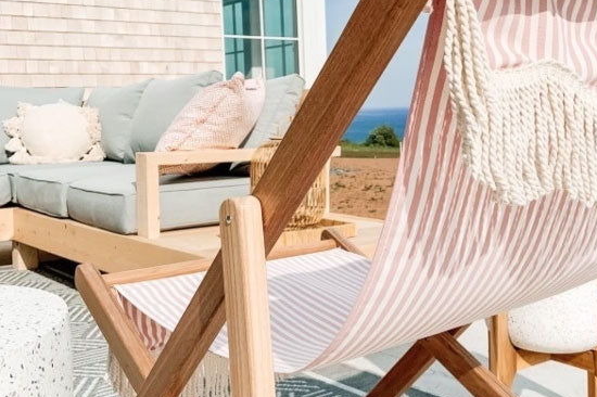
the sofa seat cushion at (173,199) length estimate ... 55 cm
